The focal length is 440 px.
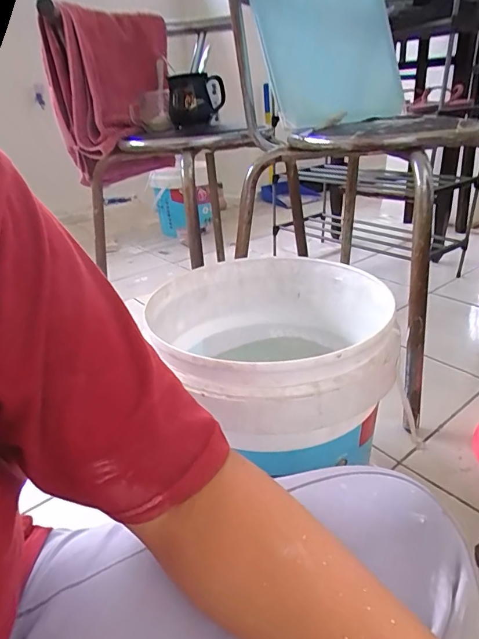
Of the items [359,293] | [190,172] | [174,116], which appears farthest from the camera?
[174,116]

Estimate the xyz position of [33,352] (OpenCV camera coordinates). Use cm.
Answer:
(-10.8, 1.7, 22.9)

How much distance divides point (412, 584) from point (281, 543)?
0.336 feet

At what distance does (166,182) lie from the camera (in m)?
1.91

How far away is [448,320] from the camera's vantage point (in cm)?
116.0

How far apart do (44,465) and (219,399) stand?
181 mm

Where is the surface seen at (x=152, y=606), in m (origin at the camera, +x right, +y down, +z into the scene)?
(-0.058, 0.192, 0.292)

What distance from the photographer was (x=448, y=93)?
44.82 inches

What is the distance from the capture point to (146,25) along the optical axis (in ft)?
3.32

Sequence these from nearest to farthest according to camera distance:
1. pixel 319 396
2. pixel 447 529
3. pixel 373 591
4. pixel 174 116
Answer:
pixel 373 591 → pixel 447 529 → pixel 319 396 → pixel 174 116

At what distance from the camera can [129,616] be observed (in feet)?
0.95

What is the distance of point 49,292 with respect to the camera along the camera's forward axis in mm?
233

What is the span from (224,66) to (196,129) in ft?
0.67

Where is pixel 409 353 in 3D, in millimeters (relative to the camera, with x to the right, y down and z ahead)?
(265, 53, 683)

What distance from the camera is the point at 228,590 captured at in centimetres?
26.1

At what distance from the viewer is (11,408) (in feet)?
0.76

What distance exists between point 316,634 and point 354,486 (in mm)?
125

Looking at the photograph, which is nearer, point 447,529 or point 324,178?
point 447,529

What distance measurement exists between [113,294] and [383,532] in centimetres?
24.7

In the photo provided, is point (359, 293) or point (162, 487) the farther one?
point (359, 293)

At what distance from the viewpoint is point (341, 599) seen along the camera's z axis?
22.9 centimetres

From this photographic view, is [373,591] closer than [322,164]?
Yes

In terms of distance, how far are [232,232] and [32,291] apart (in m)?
2.48
